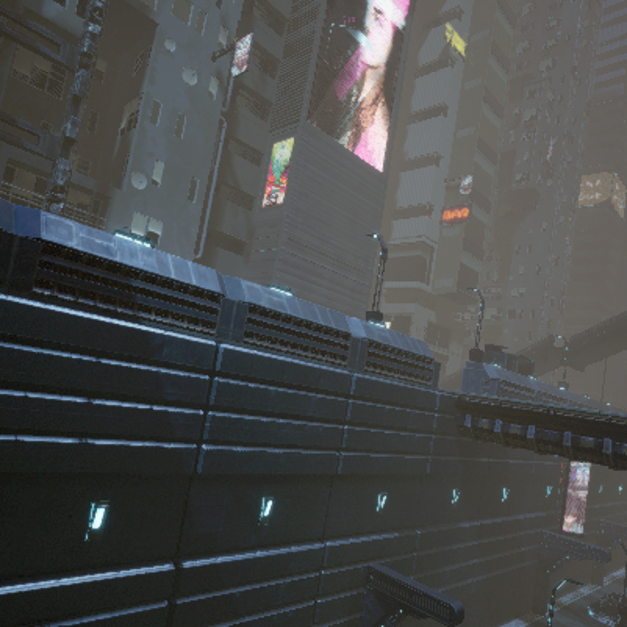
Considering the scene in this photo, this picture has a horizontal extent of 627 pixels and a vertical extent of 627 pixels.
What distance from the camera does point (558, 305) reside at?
241 ft

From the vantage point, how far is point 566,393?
36.7 metres

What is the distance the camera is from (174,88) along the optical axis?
26620 millimetres

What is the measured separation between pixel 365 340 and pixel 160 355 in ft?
29.1

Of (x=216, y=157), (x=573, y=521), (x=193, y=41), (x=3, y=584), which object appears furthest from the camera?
(x=573, y=521)

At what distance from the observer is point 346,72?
73638 millimetres

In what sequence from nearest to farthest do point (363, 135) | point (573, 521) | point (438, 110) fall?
1. point (573, 521)
2. point (363, 135)
3. point (438, 110)

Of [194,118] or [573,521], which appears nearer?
[194,118]

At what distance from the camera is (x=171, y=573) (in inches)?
494

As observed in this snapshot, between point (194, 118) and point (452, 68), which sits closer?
point (194, 118)

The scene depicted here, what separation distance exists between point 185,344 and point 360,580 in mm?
11902

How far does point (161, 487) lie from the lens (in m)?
12.6

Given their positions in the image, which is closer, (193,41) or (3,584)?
(3,584)

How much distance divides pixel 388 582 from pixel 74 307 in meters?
14.7

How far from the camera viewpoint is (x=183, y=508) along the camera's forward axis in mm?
13222

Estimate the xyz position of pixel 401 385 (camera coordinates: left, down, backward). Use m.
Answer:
(-3.40, 2.90, -20.06)

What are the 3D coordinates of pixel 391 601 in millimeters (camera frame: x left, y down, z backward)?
(-2758, 10370, -17762)

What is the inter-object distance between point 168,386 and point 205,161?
18.9 metres

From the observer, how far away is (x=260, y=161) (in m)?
33.5

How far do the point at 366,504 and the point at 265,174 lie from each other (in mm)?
22106

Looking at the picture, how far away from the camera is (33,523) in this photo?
10286mm

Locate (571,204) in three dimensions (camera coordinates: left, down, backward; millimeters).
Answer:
(-36496, -15414, -75586)

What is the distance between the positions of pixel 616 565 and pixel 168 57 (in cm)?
5318
